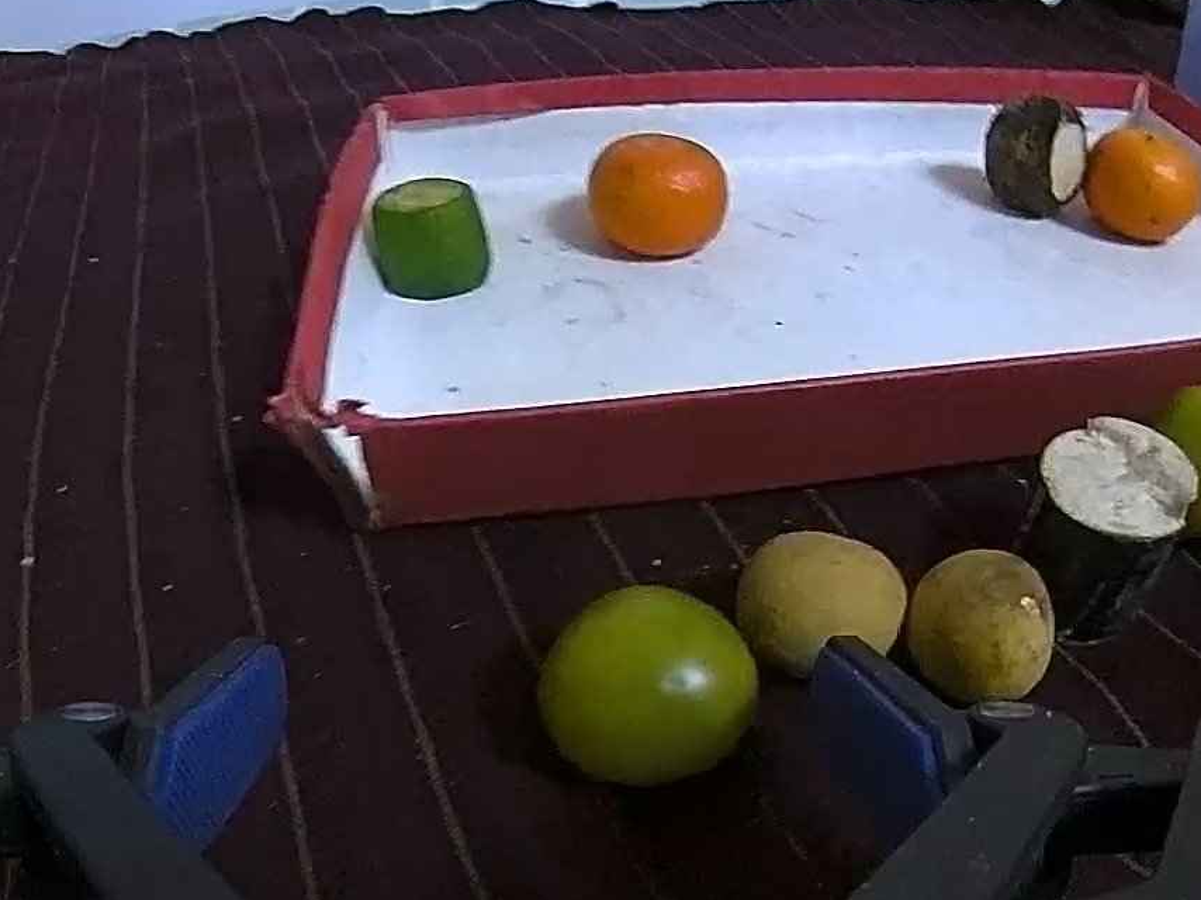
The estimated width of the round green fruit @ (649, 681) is 33 millimeters.
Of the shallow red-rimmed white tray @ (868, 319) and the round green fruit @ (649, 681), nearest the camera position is the round green fruit.
